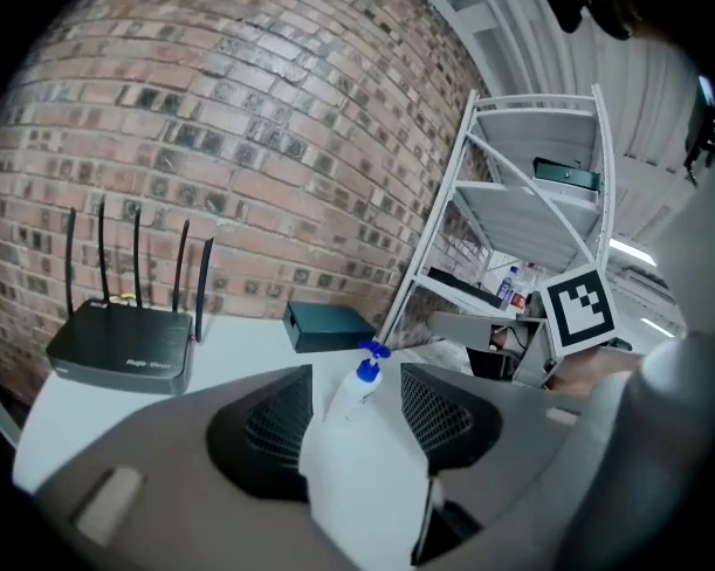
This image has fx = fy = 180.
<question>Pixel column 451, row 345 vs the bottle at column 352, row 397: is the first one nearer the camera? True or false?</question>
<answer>False.</answer>
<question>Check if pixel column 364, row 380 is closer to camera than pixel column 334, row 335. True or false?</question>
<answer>True.</answer>
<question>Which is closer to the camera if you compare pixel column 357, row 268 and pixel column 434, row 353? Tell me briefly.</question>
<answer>Pixel column 357, row 268, by the look of it.</answer>
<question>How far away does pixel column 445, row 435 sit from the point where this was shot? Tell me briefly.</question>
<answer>56 millimetres, roughly.</answer>
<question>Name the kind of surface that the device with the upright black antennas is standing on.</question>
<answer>Table</answer>
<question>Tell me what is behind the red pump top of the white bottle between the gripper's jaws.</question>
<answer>The white bottle's pump top is blue, not red, and behind it are a dark green box and a brick wall.</answer>
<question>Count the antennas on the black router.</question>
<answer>The black router has five antennas.</answer>
